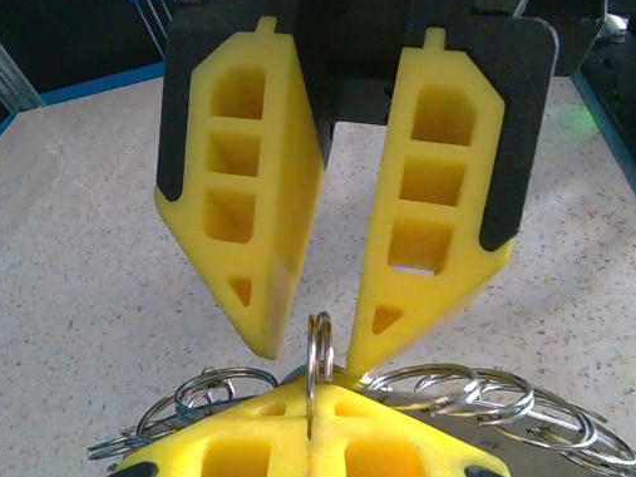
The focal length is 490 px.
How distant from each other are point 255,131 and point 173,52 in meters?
0.023

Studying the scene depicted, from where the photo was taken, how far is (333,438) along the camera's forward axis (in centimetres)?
7.1

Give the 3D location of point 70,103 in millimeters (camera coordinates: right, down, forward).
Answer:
(-350, -191, 675)

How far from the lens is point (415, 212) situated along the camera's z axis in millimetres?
88

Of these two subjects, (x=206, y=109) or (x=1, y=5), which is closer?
(x=206, y=109)

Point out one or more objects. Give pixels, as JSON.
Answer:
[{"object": "keyring", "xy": [586, 441]}]

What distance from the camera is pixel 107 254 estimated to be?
42.8 centimetres

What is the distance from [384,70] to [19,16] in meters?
0.744

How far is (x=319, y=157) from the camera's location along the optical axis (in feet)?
0.420

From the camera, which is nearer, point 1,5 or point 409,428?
point 409,428

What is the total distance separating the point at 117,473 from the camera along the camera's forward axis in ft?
0.204

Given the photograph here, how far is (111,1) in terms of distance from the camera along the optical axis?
64.5cm

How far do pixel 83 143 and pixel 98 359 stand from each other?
0.334 m

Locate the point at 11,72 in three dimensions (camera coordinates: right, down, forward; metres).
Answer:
(-0.461, -0.250, 0.713)

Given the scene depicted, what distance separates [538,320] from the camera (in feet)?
0.927

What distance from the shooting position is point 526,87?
0.274 feet

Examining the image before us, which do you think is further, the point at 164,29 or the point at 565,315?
the point at 164,29

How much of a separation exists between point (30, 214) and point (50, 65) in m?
0.334
